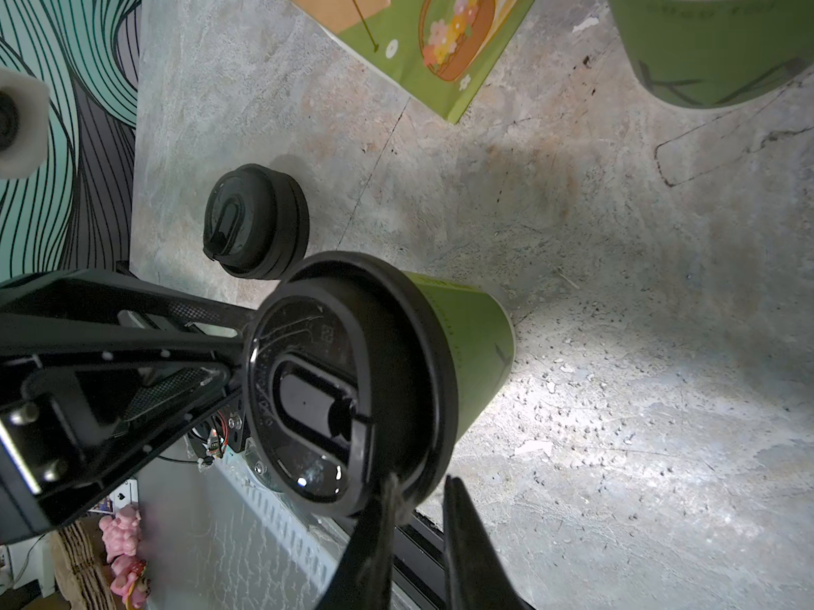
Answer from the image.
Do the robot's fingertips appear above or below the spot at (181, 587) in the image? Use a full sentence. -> The robot's fingertips appear above the spot at (181, 587) in the image.
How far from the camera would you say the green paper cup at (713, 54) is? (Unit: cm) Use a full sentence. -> From the viewpoint of this photo, the green paper cup at (713, 54) is 9.5cm away.
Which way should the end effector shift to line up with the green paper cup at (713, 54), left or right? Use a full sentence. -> Relative to my fingers, the green paper cup at (713, 54) is on my right.
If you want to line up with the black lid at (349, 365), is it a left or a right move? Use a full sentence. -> Aligning the TCP with the black lid at (349, 365) requires a shift to the left.
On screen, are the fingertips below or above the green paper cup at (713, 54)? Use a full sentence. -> In the frame, the fingertips are below the green paper cup at (713, 54).
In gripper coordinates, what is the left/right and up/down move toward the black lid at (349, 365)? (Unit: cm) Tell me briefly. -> The gripper should go 1.9cm left and 2.8cm up.
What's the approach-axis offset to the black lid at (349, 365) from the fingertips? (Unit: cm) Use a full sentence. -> Projected onto the approach axis, the distance from the fingertips to the black lid at (349, 365) comes to 1.8cm.
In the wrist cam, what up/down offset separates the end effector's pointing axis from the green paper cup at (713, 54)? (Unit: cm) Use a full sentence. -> In the wrist view, the vertical jog that puts the tool tip in line with the green paper cup at (713, 54) is 10.3cm up.
